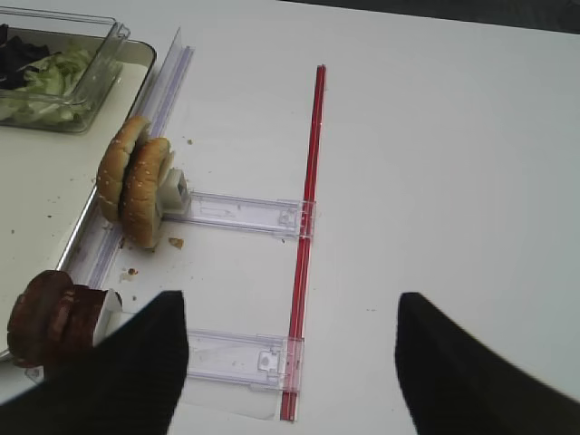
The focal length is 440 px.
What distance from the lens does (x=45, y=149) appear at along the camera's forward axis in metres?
0.435

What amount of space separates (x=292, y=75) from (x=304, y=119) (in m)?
0.076

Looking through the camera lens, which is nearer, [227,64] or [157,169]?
[157,169]

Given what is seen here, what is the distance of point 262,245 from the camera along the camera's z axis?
38.9cm

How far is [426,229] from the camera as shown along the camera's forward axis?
0.412 m

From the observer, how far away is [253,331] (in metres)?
0.343

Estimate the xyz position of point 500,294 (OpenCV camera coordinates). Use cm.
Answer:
(17.6, 7.7, 37.7)

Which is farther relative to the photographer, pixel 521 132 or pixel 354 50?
pixel 354 50

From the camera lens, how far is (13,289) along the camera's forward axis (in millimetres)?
348

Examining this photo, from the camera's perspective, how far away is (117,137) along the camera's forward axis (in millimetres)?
327

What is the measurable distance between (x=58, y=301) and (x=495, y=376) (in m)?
0.280

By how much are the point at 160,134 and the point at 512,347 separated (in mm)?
377

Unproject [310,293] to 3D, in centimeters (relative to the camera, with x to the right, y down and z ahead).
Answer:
(1.5, 7.4, 36.6)

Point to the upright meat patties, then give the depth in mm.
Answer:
(51, 318), 277 mm

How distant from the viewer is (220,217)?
0.404 m

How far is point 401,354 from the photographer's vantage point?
0.114 m

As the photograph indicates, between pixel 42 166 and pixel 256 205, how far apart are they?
206 millimetres

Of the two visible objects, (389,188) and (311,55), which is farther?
(311,55)
